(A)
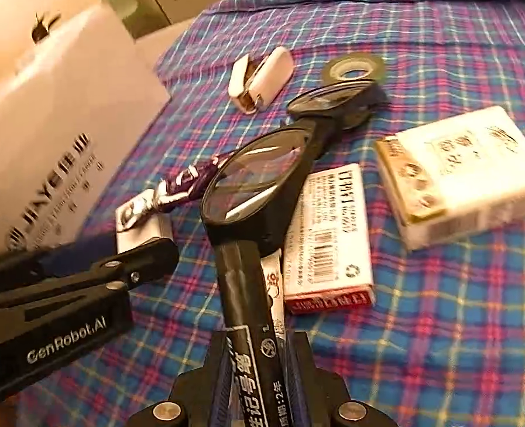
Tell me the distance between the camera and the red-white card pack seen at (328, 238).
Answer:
15.0 centimetres
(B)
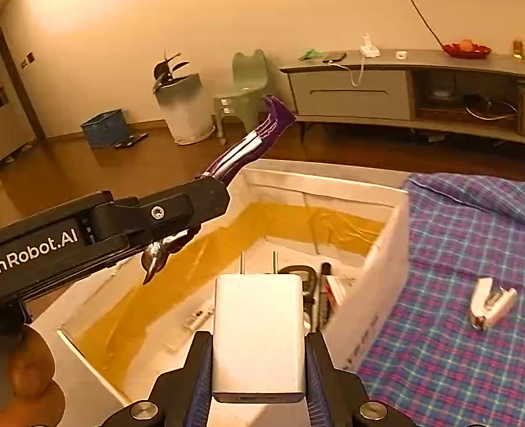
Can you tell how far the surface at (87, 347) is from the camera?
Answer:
31.8 centimetres
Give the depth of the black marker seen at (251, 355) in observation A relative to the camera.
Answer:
10.0 centimetres
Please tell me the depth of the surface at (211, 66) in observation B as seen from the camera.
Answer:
233.0 centimetres
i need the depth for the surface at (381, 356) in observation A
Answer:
12.6 centimetres
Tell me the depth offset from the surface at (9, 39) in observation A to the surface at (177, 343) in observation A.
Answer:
-195.9 centimetres
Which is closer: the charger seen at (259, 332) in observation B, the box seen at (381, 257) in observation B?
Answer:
The charger
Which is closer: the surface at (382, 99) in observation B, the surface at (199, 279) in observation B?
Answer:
The surface at (199, 279) in observation B
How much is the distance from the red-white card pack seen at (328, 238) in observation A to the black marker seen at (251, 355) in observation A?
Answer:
6.7 centimetres
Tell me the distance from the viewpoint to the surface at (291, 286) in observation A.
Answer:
14.3 centimetres
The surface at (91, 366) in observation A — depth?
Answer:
17.2 centimetres
